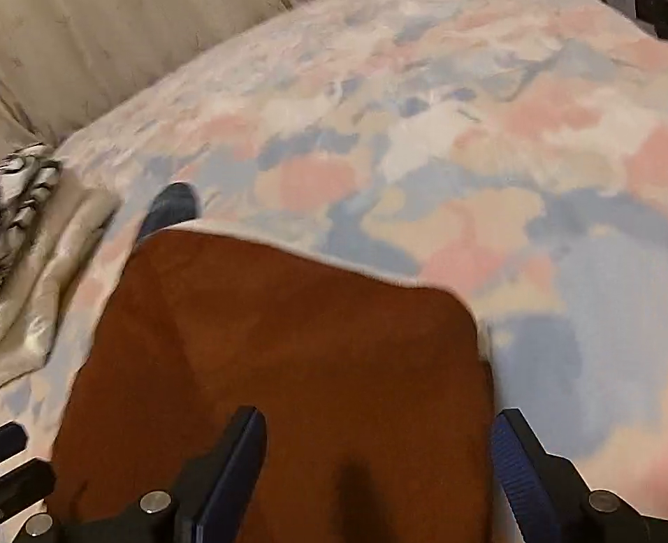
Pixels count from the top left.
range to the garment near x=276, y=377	175 millimeters.
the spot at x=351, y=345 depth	174 millimeters.
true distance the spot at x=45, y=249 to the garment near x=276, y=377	454 millimeters.
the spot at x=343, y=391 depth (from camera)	162 millimeters.
